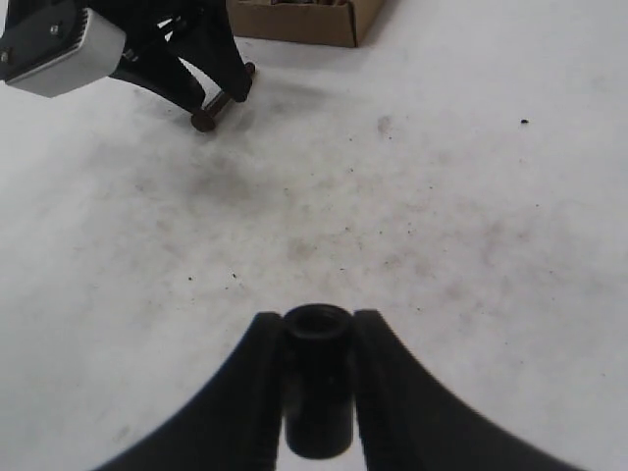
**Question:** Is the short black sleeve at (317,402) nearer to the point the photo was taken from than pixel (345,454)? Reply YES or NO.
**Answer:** YES

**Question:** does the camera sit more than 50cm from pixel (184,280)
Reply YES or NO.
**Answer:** NO

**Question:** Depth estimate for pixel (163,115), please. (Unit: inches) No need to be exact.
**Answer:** It's about 16in away.

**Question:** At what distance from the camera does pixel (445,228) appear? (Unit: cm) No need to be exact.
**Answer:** The depth is 28cm.

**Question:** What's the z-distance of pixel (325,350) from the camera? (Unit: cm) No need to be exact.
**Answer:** I'd say 11cm.

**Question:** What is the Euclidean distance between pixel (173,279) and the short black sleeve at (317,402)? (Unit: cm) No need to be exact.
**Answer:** It's about 21cm.

